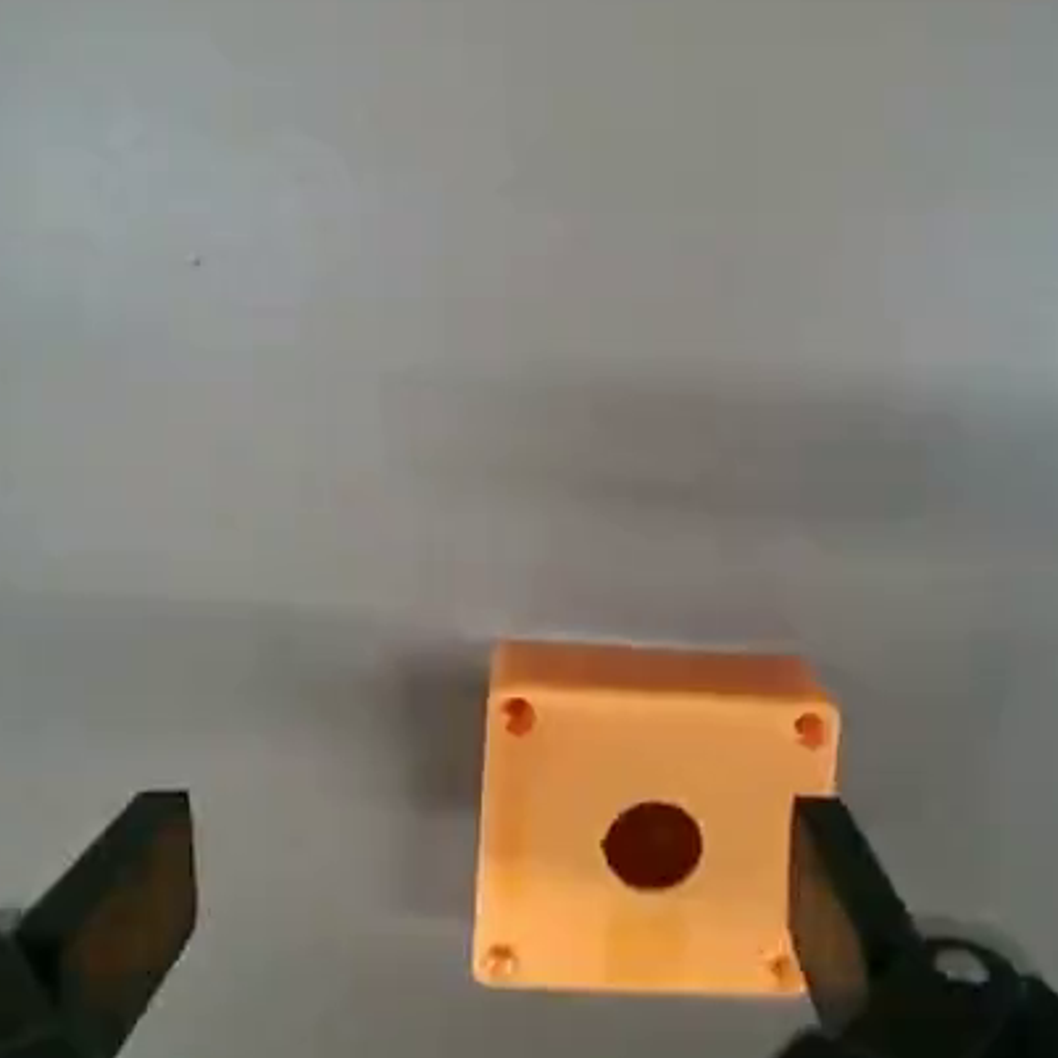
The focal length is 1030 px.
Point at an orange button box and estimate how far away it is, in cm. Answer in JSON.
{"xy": [654, 819], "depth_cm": 22.2}
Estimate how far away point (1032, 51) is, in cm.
23.0
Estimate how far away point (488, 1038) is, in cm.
26.3
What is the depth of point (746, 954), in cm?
22.4
